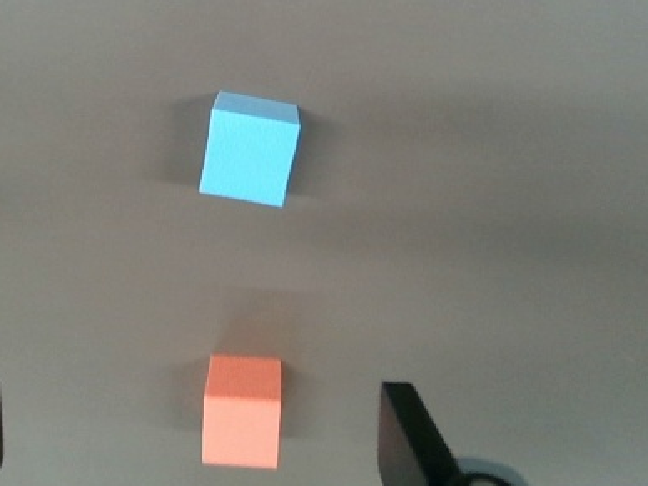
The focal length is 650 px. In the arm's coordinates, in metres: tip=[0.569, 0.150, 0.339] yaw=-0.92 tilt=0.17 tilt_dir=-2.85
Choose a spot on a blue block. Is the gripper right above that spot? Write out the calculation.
Blue block: pixel (253, 141)
Spot straight below the gripper: (243, 138)
Gap right in the image ≈ 0.007 m
Gap up in the image ≈ -0.001 m
Image right, in the arm's axes = (cos(yaw), sin(yaw)) = (cos(-0.92), sin(-0.92)) = (0.606, -0.796)
Image up, in the arm's axes = (-sin(yaw), cos(yaw)) = (0.796, 0.606)
Move = gap right × image right + gap up × image up = 0.007 × (0.606, -0.796) + (-0.001) × (0.796, 0.606) = (0.003, -0.006) m
Target = tip + move = (0.569, 0.150) + (0.003, -0.006) = (0.572, 0.144) m
Distance to move = √(0.003² + (-0.006)²) = 0.007 m
Lined up (within 0.02 m)? 0.007 < 0.02, so yes
